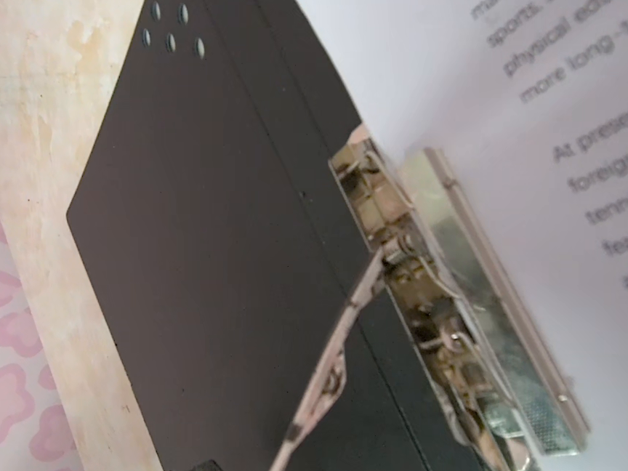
Input: How far would I have to move to get from pixel (522, 429) to pixel (331, 229) in a straight line? In mm, please.
Output: 70 mm
Input: Range to pixel (522, 429)? In mm, please.
Output: 124 mm
Input: Estimate depth: pixel (455, 369). In mm, please.
Output: 131 mm
Input: How far from the camera would you say pixel (397, 412) is? In mm, please.
Output: 152 mm
Input: In this picture, how far from the camera is pixel (65, 461)? In mm, please.
Output: 584 mm
